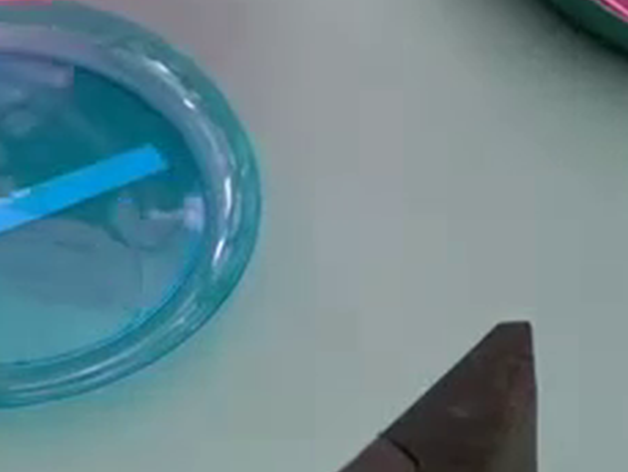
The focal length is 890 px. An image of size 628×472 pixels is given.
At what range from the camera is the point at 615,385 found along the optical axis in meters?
0.34

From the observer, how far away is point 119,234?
32.3cm

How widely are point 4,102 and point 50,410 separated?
11.1cm

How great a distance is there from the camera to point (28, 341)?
300 mm

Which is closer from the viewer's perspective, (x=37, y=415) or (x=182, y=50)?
(x=37, y=415)

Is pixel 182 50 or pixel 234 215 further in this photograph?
pixel 182 50

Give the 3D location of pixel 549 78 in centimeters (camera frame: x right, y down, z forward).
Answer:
(11.4, -7.7, 41.8)

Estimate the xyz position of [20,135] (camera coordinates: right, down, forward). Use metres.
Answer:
(-0.096, -0.034, 0.334)

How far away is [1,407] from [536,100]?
9.97 inches

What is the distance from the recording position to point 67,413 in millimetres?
294

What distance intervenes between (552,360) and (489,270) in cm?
4.4

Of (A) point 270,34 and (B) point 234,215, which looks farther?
(A) point 270,34

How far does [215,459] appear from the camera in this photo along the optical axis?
0.972 ft

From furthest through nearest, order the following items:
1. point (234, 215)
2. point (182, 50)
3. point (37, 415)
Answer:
1. point (182, 50)
2. point (234, 215)
3. point (37, 415)

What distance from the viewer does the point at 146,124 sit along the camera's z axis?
34.7 cm

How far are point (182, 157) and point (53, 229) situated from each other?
0.05m

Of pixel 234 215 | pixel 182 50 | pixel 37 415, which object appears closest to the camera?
pixel 37 415

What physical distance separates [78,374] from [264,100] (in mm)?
133

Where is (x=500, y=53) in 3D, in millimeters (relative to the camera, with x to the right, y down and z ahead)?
(89, -88, 419)

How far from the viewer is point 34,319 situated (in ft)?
1.00

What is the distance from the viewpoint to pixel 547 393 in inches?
13.10

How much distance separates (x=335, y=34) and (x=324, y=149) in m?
0.06

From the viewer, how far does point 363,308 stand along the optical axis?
0.33m
